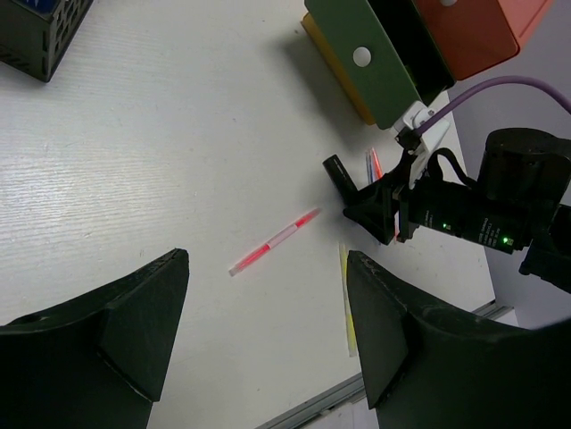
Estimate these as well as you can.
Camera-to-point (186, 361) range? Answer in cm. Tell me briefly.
Estimated at 33.9 centimeters.
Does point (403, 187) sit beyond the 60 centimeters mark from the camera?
no
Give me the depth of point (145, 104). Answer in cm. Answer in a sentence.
Its depth is about 35.9 centimeters.
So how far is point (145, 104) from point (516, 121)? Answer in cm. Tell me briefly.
Approximately 67.8 centimeters.
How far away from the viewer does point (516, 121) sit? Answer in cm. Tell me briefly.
Roughly 67.2 centimeters from the viewpoint.
